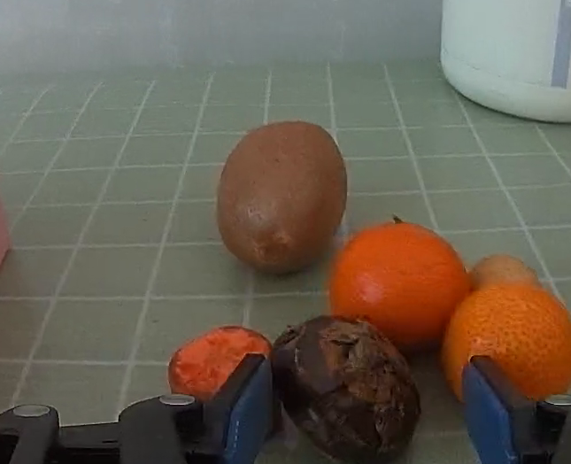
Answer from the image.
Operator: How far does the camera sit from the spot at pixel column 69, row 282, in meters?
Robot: That's 0.239 meters.
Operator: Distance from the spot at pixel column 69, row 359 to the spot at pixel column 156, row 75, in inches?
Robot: Around 9.5 inches, point to point.
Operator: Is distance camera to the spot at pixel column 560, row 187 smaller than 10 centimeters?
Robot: No
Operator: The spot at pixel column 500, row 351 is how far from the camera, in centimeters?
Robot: Looks like 14.7 centimeters.
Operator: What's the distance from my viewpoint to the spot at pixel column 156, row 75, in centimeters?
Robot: The spot at pixel column 156, row 75 sits about 40.3 centimeters away.
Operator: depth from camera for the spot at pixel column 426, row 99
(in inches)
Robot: Somewhere near 14.3 inches.
